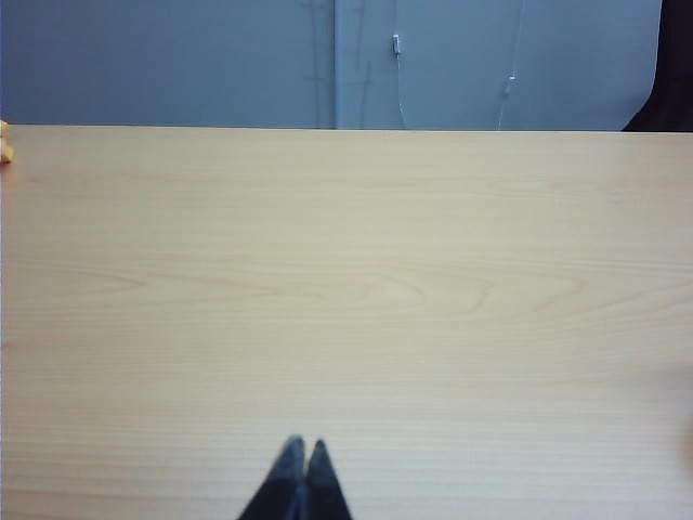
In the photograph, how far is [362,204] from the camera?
1.635 ft

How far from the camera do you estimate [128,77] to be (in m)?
1.809

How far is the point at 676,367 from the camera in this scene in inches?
12.23

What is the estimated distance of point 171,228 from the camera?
45.4cm

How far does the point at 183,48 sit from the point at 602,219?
1.702 m

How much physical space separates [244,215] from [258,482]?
28.5 centimetres

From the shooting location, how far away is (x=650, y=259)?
16.40 inches

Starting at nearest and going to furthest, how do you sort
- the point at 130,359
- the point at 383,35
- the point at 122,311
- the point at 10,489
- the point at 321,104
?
1. the point at 10,489
2. the point at 130,359
3. the point at 122,311
4. the point at 383,35
5. the point at 321,104

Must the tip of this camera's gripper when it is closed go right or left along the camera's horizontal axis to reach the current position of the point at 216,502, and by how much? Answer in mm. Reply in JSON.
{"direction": "left", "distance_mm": 57}

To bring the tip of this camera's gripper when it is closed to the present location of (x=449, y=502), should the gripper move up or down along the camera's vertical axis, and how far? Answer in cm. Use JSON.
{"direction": "down", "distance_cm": 7.6}

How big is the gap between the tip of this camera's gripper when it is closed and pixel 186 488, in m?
0.177

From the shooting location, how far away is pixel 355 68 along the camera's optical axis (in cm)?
181.1

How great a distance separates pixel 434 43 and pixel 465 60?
0.127 metres

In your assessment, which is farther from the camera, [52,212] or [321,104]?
[321,104]

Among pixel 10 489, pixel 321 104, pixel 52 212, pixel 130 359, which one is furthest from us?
pixel 321 104

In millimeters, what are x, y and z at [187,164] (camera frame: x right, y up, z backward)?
(-197, 114, -579)

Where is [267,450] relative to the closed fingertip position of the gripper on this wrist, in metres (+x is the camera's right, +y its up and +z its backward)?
(-0.037, -0.061, -0.163)

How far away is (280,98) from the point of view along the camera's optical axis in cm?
186.7

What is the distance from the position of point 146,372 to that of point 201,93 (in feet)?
5.750

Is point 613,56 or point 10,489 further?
point 613,56

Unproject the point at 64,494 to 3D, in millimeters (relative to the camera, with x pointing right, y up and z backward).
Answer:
(-140, -112, -236)

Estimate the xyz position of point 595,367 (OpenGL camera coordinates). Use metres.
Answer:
(0.150, -0.067, -0.310)

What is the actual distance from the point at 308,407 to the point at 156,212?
28.9 centimetres

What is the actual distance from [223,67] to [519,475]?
6.050 feet

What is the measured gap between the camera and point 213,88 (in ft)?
6.037

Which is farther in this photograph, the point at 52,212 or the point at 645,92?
the point at 645,92

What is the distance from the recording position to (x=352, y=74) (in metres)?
1.820
